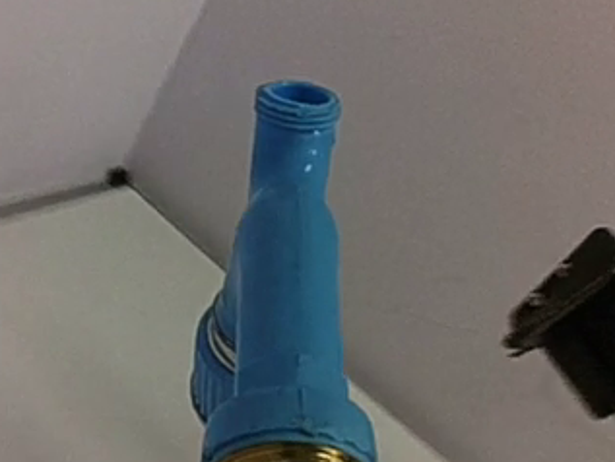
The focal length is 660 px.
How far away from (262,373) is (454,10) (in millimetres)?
696

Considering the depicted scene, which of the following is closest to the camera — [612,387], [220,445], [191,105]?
[220,445]

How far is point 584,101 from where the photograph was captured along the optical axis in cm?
67.0

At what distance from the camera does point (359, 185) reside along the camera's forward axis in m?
0.815

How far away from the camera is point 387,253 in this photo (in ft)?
2.675

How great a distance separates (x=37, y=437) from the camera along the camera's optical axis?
0.525 metres

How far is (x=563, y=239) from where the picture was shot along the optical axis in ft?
2.338

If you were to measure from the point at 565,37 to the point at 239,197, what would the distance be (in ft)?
1.544

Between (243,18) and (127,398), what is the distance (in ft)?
1.665

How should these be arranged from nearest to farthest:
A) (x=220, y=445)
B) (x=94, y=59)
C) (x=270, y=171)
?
(x=220, y=445) < (x=270, y=171) < (x=94, y=59)

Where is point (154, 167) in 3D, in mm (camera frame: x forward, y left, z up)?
(959, 227, 93)

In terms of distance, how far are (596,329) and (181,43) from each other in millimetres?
721

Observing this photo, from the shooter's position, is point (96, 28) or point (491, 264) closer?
point (96, 28)

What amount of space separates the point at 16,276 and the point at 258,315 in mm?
637

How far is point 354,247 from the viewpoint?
0.834 metres

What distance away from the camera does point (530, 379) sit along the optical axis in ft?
2.499

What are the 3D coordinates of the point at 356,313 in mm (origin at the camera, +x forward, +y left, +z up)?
(849, -63, -106)

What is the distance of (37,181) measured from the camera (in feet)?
2.606

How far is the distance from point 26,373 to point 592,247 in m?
0.509

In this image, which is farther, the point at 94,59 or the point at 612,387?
the point at 94,59

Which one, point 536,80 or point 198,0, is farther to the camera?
point 198,0

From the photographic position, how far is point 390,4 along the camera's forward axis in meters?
0.748

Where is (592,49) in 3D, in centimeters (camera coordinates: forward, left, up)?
(65.3, -30.9, 19.6)
